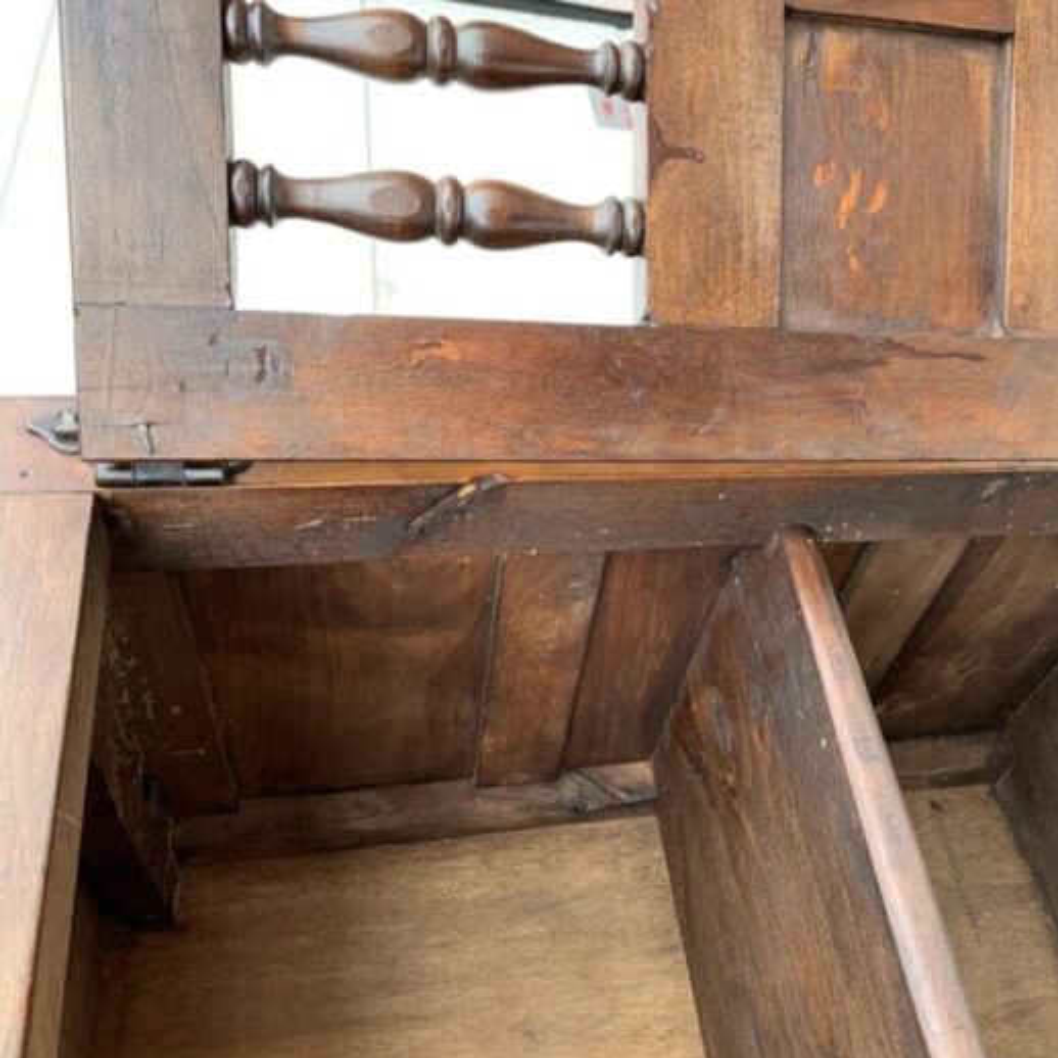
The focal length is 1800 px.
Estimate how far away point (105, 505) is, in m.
0.654
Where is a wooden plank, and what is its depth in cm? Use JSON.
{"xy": [701, 399], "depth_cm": 69.0}
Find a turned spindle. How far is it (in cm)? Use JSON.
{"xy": [429, 209], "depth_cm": 65.5}
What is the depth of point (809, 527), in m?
0.772
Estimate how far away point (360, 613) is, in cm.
80.1
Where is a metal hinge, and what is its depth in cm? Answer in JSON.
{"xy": [133, 470], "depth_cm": 64.5}
